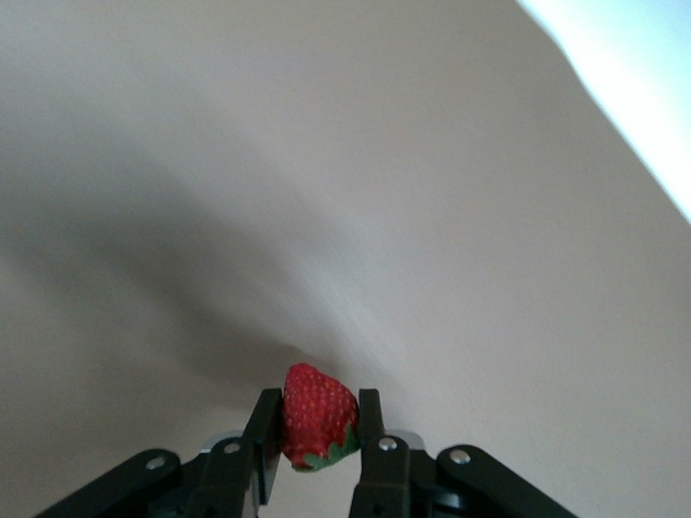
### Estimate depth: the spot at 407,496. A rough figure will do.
0.09 m, roughly.

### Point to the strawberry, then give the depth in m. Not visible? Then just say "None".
316,414, 0.14 m

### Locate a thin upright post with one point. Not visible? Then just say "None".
None

